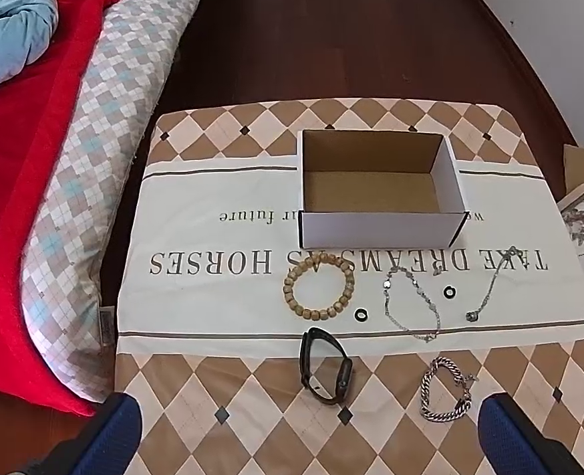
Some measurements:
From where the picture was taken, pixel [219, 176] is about 532 mm away.
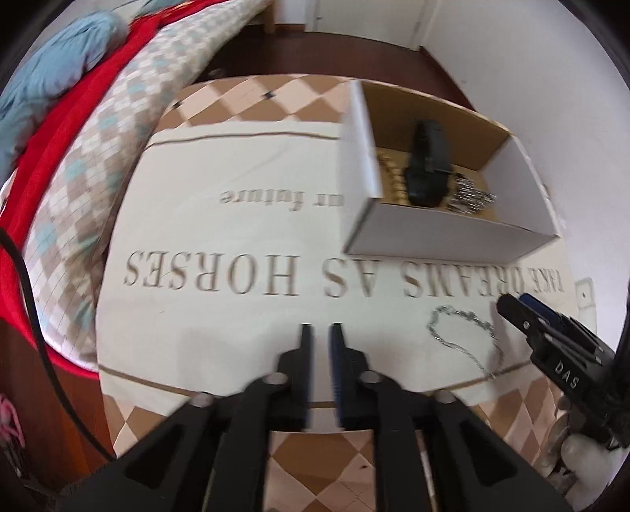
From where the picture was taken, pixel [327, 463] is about 127 mm away.
